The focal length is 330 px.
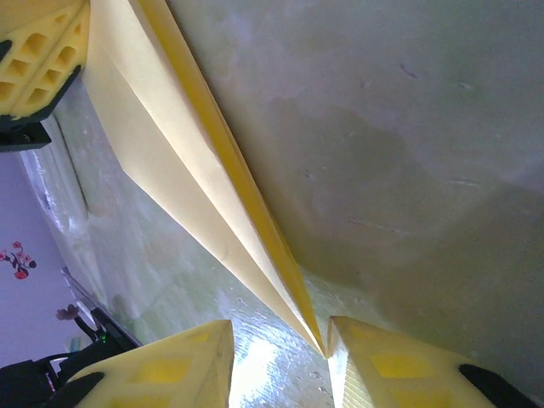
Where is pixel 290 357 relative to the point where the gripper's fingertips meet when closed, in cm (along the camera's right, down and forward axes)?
(0.4, 2.1, 3.2)

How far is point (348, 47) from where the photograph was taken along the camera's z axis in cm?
6.4

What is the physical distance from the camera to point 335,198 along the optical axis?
8.0 cm

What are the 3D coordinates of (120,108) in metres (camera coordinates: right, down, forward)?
(-0.067, -0.042, 0.142)

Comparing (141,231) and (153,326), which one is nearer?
(141,231)

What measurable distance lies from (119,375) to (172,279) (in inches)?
5.09

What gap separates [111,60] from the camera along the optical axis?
128 mm

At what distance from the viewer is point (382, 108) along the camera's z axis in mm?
63

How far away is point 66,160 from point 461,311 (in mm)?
278

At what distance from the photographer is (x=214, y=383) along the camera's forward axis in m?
0.072

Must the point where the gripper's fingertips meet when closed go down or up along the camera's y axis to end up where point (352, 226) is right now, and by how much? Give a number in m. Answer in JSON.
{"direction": "up", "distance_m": 0.031}

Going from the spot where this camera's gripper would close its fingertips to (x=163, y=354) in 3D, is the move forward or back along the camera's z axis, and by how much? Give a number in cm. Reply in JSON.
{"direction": "back", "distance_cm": 2.2}

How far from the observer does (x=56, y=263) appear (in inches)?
24.63

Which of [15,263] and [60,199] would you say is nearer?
[60,199]

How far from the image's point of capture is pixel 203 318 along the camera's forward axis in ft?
0.576

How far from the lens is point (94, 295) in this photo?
1.476 ft

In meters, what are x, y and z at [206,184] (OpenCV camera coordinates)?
(-0.022, -0.007, 0.108)

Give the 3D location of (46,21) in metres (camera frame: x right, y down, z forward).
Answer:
(-0.079, -0.063, 0.113)

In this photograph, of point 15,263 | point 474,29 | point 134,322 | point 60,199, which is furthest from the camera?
point 15,263

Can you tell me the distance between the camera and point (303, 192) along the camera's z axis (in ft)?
0.287

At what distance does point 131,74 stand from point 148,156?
0.034 metres

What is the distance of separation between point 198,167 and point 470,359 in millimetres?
89

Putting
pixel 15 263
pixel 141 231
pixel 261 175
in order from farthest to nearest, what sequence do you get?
pixel 15 263 > pixel 141 231 > pixel 261 175

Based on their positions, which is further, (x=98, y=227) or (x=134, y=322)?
(x=134, y=322)

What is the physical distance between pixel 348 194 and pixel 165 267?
0.470ft

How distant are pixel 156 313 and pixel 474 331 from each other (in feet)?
0.734

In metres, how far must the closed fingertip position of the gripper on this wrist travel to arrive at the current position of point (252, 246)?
0.027
